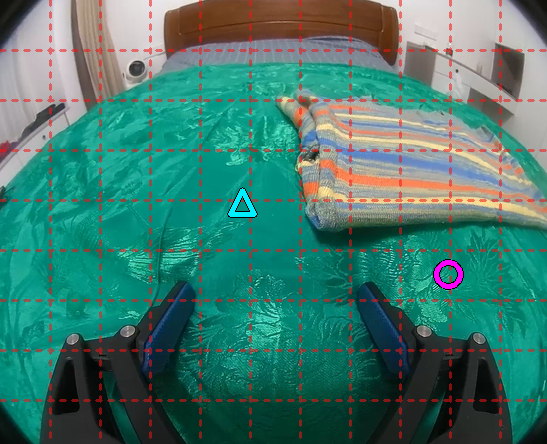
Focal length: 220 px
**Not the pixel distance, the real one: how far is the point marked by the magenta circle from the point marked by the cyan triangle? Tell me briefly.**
Close to 13.0 centimetres.

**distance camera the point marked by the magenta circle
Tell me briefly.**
The point marked by the magenta circle sits about 9.2 centimetres away.

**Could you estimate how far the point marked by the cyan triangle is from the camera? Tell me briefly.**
Estimated at 13.1 centimetres.

